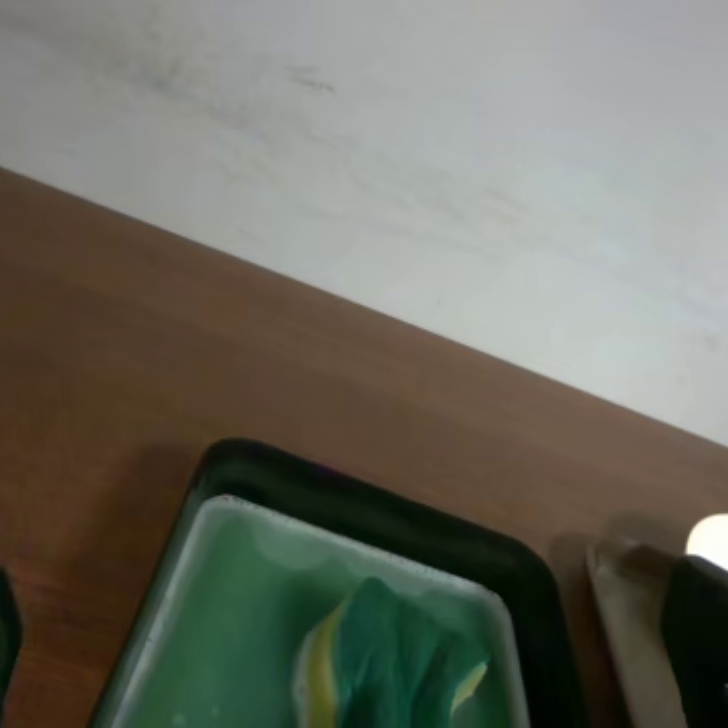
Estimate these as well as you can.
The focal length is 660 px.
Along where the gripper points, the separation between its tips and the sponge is 11.1 cm.
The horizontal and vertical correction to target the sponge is 1.8 cm right and 15.2 cm down.
